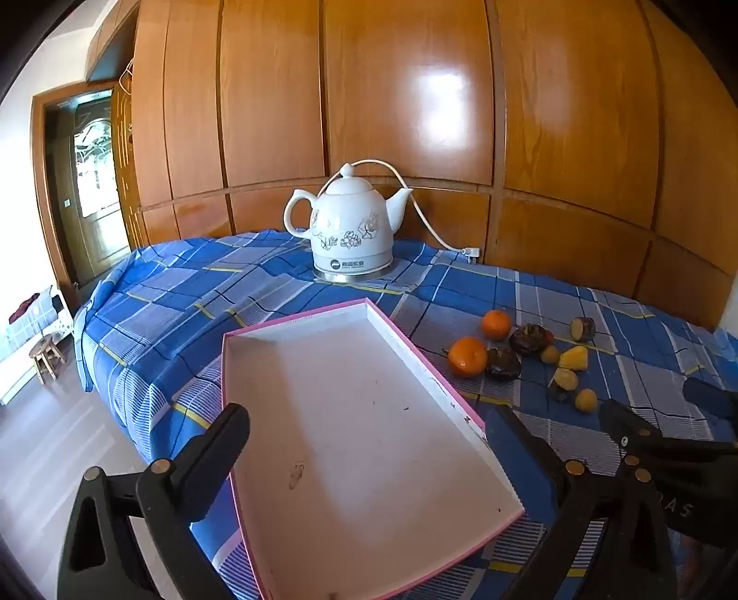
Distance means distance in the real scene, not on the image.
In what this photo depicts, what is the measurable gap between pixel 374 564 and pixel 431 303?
0.341 metres

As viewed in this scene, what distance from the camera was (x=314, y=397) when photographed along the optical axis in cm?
26.6

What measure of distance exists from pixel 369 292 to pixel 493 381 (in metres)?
0.238

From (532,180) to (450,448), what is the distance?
0.516 meters

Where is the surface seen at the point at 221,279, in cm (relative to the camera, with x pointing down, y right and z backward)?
(-8.7, -30.1, -52.6)

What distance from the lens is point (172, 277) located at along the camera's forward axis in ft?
1.897

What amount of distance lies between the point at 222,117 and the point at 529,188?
2.816 ft

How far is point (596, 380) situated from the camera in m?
0.265

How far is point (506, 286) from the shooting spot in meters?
0.466

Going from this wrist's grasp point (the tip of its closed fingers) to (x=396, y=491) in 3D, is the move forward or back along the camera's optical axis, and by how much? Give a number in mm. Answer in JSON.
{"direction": "forward", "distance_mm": 53}

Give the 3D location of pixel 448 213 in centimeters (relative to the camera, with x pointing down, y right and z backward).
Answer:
(-23.1, 17.2, -55.6)

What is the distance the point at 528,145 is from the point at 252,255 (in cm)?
66.7

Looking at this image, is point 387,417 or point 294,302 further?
point 294,302

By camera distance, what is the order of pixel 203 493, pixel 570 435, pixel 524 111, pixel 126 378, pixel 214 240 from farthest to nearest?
pixel 214 240 → pixel 524 111 → pixel 126 378 → pixel 570 435 → pixel 203 493

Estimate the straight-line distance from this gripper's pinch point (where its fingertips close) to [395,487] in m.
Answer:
0.107

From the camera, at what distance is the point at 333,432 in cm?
23.2

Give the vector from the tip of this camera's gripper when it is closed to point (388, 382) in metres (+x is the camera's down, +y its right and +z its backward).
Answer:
(0.026, 0.021, -0.149)

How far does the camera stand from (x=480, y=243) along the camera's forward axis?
0.558m

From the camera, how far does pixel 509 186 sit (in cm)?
46.9

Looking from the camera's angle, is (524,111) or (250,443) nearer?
(250,443)

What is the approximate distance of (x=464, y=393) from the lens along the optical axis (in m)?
0.266

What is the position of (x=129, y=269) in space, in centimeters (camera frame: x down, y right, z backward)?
(-16.0, -71.8, -62.2)

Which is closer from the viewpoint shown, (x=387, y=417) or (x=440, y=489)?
(x=440, y=489)

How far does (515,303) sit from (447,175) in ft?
0.979

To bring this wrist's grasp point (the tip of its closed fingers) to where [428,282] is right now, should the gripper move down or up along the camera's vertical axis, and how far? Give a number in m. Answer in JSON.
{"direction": "up", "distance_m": 0.101}

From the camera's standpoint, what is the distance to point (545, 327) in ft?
1.184

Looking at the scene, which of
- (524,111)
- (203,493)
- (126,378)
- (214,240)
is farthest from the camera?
(214,240)
